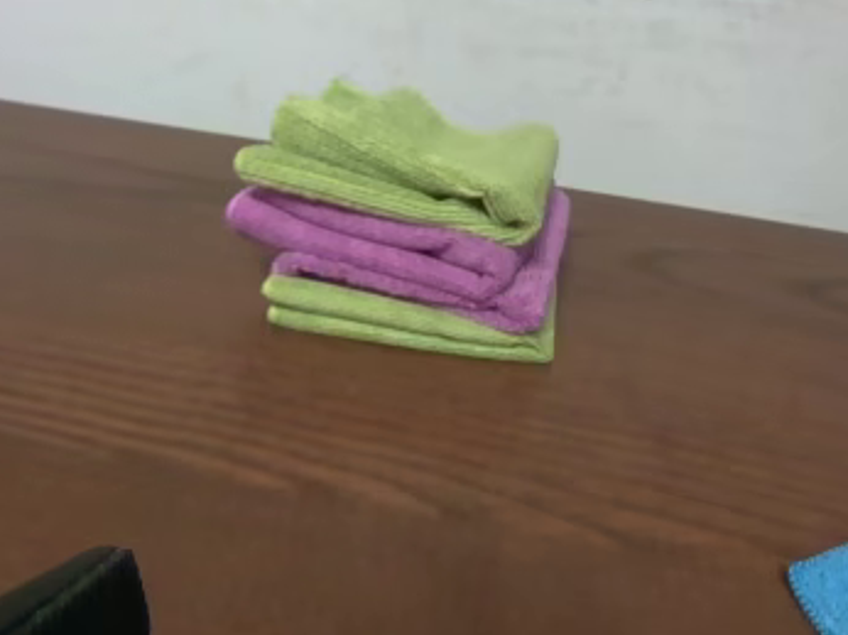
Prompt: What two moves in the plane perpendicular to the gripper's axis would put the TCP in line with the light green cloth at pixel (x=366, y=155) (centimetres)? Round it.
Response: 7 centimetres left and 3 centimetres down

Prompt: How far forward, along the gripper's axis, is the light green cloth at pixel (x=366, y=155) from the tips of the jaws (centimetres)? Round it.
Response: 31 centimetres

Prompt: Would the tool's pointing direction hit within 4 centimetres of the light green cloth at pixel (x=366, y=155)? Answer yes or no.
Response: no

